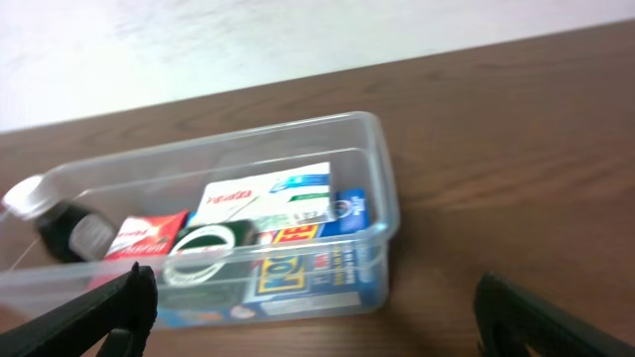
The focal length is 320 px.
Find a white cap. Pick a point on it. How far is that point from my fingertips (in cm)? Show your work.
Where the fingertips would meet: at (313, 295), depth ≈ 9.5 cm
White cap: at (32, 197), depth ≈ 25.8 cm
Forward = object depth - fingertip depth = 25.8 - 9.5 = 16.3 cm
Right of the fingertips ≈ -22.8 cm
Down from the fingertips ≈ -1.8 cm
Straight-line distance = sqrt(forward^2 + right^2 + down^2) = sqrt(16.3^2 + (-22.8)^2 + (-1.8)^2) = 28.1 cm
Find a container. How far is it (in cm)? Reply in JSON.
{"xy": [146, 181], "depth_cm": 31.9}
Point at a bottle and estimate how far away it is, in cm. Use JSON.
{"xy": [77, 233], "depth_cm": 28.4}
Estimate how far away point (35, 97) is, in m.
0.668
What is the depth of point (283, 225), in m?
0.269
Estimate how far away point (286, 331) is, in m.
0.240
